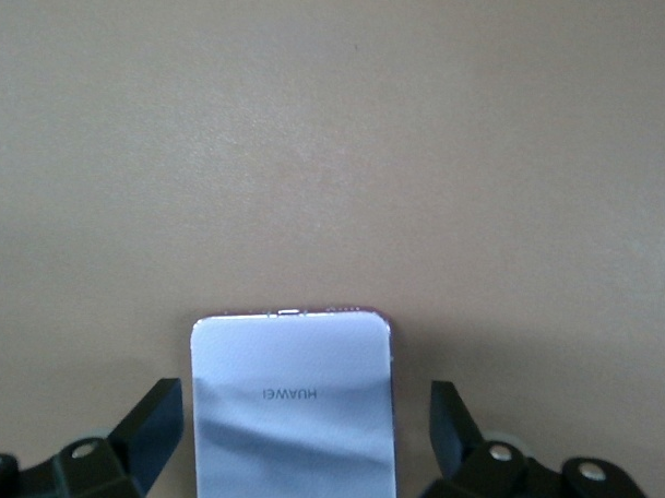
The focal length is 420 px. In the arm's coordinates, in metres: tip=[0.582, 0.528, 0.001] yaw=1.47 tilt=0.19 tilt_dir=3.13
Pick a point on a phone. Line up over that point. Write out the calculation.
Phone: at (293, 383)
Spot straight below the gripper: (310, 391)
Offset right in the picture ≈ -0.005 m
Offset up in the picture ≈ 0.006 m
Picture right, in the arm's axes = (cos(yaw), sin(yaw)) = (cos(1.47), sin(1.47)) = (0.101, 0.995)
Picture up, in the arm's axes = (-sin(yaw), cos(yaw)) = (-0.995, 0.101)
Move = offset right × picture right + offset up × picture up = -0.005 × (0.101, 0.995) + 0.006 × (-0.995, 0.101) = (-0.006, -0.004) m
New position = tip + move = (0.582, 0.528) + (-0.006, -0.004) = (0.576, 0.524) m
Length of the move = √((-0.006)² + (-0.004)²) = 0.007 m
Lined up before moving (within 0.02 m)? 0.007 < 0.02, so yes
